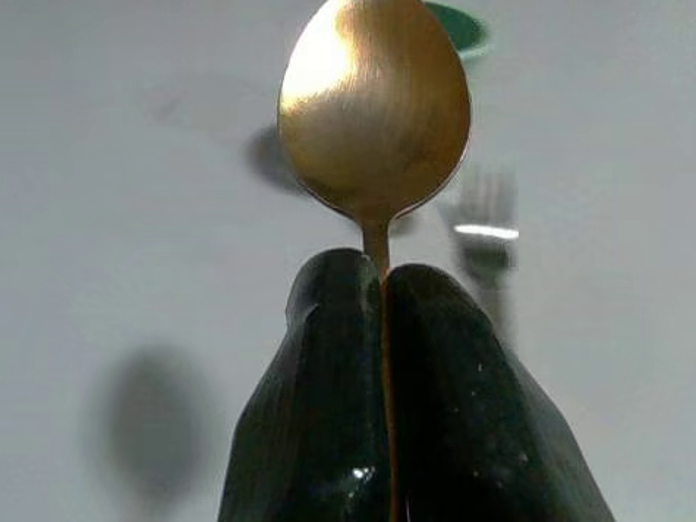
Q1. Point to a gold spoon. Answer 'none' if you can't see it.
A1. x=375, y=106

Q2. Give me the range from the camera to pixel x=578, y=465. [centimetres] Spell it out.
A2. six centimetres

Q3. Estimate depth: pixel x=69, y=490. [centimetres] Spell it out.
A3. eighteen centimetres

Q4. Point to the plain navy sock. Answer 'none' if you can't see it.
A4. none

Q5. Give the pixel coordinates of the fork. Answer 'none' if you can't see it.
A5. x=487, y=207

